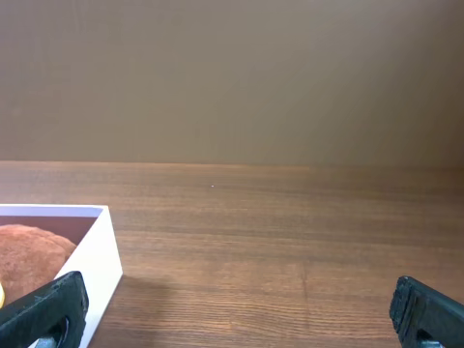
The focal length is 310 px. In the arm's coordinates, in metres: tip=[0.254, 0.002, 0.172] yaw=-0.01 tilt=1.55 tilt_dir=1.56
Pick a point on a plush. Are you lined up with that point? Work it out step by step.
Plush: pixel (18, 252)
Going straight down, the gripper lands: below the picture
Gap right in the picture: about -0.192 m
Gap up in the picture: about 0.138 m
Picture right, in the arm's axes = (cos(yaw), sin(yaw)) = (cos(-0.01), sin(-0.01)) = (1.000, -0.010)
Picture up, in the arm's axes = (-sin(yaw), cos(yaw)) = (0.010, 1.000)
Move = gap right * picture right + gap up * picture up = -0.192 * (1.000, -0.010) + 0.138 * (0.010, 1.000) = (-0.191, 0.140) m
New position = tip + move = (0.254, 0.002) + (-0.191, 0.140) = (0.063, 0.142) m
Length of the move = sqrt((-0.191)^2 + 0.140^2) = 0.237 m
Lined up (within 0.02 m)? 0.237 >= 0.02, so no
